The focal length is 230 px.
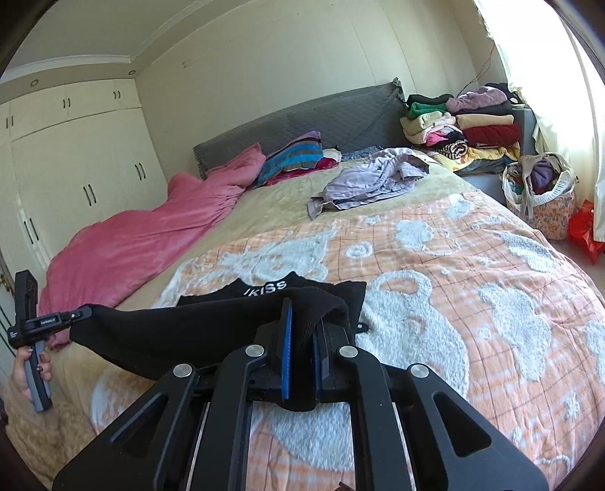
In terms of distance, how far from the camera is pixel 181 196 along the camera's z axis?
4.207 ft

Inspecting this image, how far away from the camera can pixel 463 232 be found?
41.6cm

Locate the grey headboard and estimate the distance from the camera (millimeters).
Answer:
(303, 113), 1851 millimeters

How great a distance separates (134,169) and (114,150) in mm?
372

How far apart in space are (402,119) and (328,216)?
1.527 metres

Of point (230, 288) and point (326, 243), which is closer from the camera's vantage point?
point (230, 288)

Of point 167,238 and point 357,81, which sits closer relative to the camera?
point 167,238

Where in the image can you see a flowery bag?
(545,204)

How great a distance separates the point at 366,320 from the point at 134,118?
3.330 metres

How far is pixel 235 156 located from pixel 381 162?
169.1 cm

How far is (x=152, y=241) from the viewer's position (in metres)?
0.822

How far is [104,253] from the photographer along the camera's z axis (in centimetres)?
64.6

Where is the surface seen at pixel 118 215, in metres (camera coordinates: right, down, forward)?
(-0.903, -0.165, 0.885)

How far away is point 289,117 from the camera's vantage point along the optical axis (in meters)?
1.891

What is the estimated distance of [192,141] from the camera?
229.4cm

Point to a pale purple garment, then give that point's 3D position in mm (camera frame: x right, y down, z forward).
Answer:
[374, 178], at (277, -262, 809)

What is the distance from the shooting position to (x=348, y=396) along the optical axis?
0.208ft

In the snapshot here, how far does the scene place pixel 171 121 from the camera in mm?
2211

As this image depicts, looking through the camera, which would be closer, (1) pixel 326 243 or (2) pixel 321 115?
(1) pixel 326 243

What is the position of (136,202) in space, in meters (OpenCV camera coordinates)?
(-1.863, -0.519, 2.123)
